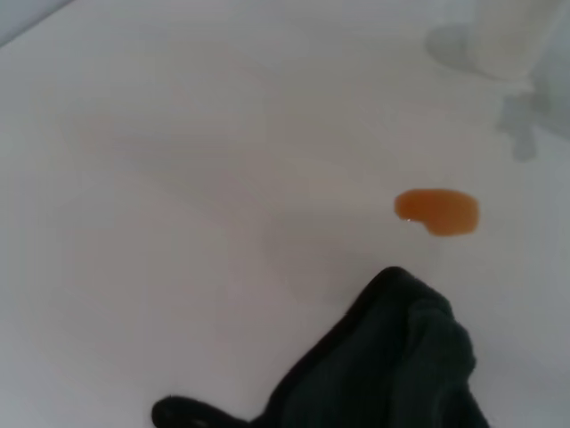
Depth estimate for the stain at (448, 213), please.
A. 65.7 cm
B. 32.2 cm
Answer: B
